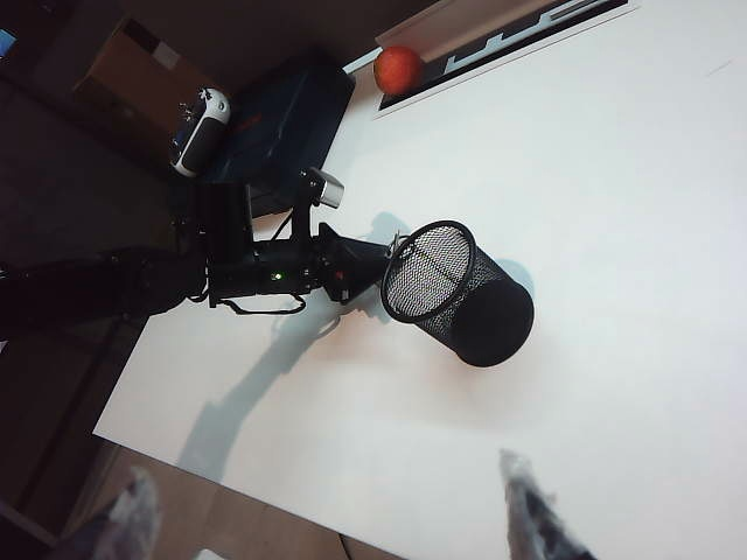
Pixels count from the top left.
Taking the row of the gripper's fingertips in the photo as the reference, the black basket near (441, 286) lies above it.
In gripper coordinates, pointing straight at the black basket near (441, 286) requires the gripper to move down.
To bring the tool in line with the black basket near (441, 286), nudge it right.
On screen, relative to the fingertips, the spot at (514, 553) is lower.
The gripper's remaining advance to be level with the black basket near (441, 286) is 0.32 m.
